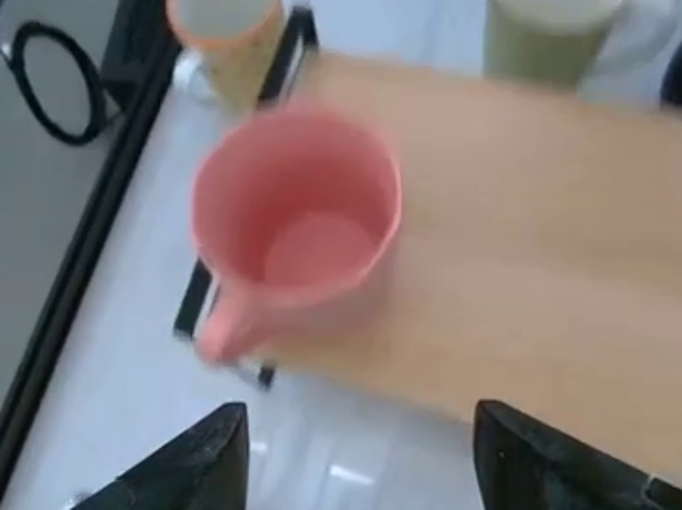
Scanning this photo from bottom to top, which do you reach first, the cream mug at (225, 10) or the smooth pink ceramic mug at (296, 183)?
the smooth pink ceramic mug
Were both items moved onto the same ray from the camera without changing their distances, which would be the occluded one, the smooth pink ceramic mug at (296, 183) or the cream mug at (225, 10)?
the cream mug
